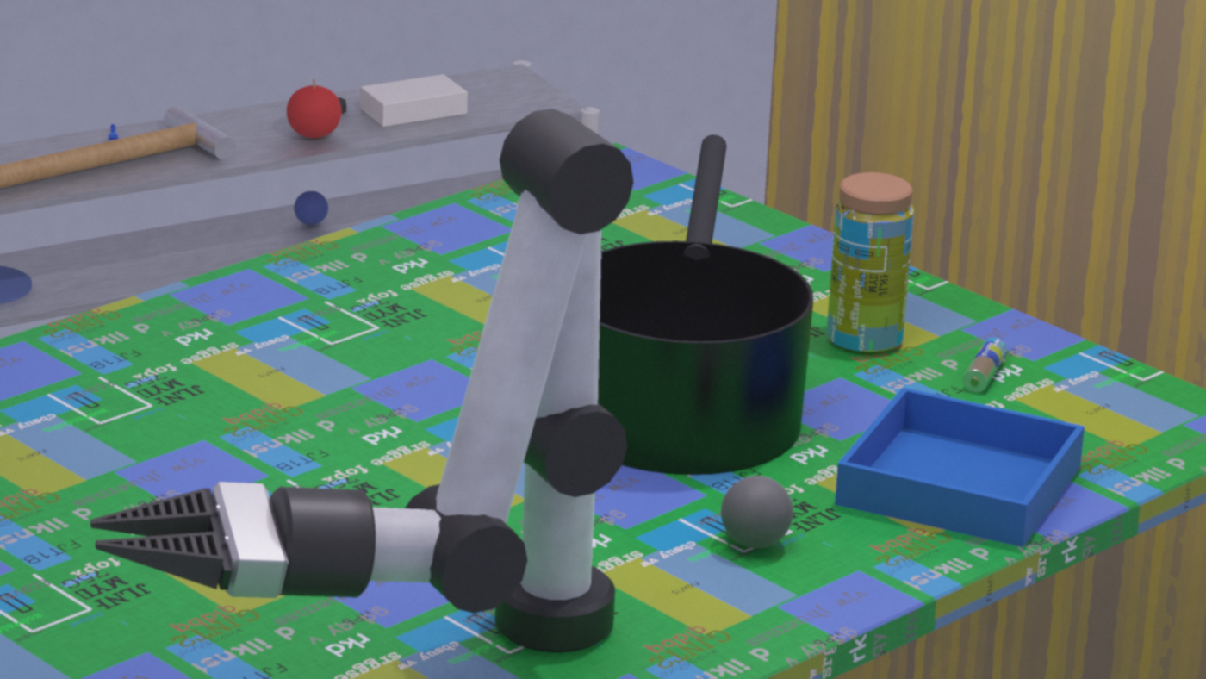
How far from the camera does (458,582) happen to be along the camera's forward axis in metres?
2.495

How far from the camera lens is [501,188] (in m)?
3.421

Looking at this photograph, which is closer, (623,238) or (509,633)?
(509,633)

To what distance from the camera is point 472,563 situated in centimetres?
249.5

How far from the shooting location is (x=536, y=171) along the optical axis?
2.494 metres

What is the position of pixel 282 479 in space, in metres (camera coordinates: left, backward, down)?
(0.248, -2.865, 0.108)

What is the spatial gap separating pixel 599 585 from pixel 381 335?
52.5cm

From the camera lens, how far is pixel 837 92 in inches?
142.73

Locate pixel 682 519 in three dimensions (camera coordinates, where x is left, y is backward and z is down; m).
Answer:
(-0.061, -2.832, 0.137)

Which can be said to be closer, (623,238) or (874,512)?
(874,512)

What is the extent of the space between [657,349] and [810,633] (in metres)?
0.292

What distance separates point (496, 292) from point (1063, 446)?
58.3cm

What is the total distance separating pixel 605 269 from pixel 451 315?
199 millimetres

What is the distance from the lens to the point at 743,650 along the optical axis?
2.650 meters

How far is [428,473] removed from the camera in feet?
9.465

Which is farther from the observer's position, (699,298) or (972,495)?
(699,298)

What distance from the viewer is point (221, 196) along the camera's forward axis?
5.752 m
